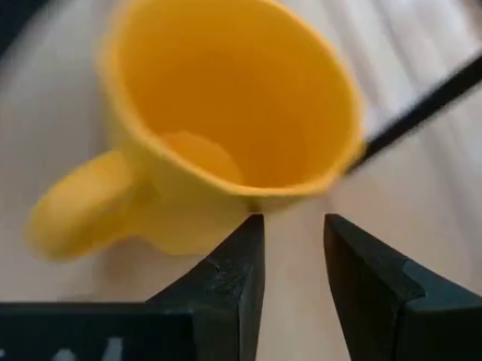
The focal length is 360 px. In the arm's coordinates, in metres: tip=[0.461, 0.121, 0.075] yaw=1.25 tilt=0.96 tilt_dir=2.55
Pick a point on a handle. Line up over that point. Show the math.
Handle: pixel (83, 212)
Where the gripper would land: (221, 287)
Gap right in the image: about -0.060 m
Gap up in the image: about -0.002 m
Image right, in the arm's axes = (cos(yaw), sin(yaw)) = (cos(1.25), sin(1.25)) = (0.315, 0.949)
Image up, in the arm's axes = (-sin(yaw), cos(yaw)) = (-0.949, 0.315)
Move = gap right * image right + gap up * image up = -0.060 * (0.315, 0.949) + (-0.002) * (-0.949, 0.315) = (-0.017, -0.058) m
Goal = tip + move = (0.461, 0.121) + (-0.017, -0.058) = (0.444, 0.063) m
Length of the move = sqrt((-0.017)^2 + (-0.058)^2) = 0.060 m
Lined up already (within 0.02 m)? 0.060 >= 0.02, so no
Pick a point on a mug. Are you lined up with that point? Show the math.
Mug: pixel (234, 102)
Where the gripper would land: (221, 287)
Gap right in the image: about -0.015 m (as if seen from straight overhead; perspective puts the point's pixel right of the landing spot)
Gap up in the image: about 0.070 m
Image right, in the arm's axes = (cos(yaw), sin(yaw)) = (cos(1.25), sin(1.25)) = (0.315, 0.949)
Image up, in the arm's axes = (-sin(yaw), cos(yaw)) = (-0.949, 0.315)
Move = gap right * image right + gap up * image up = -0.015 * (0.315, 0.949) + 0.070 * (-0.949, 0.315) = (-0.071, 0.008) m
Goal = tip + move = (0.461, 0.121) + (-0.071, 0.008) = (0.390, 0.129) m
Length of the move = sqrt((-0.071)^2 + 0.008^2) = 0.071 m
Lined up (within 0.02 m)? 0.071 >= 0.02, so no
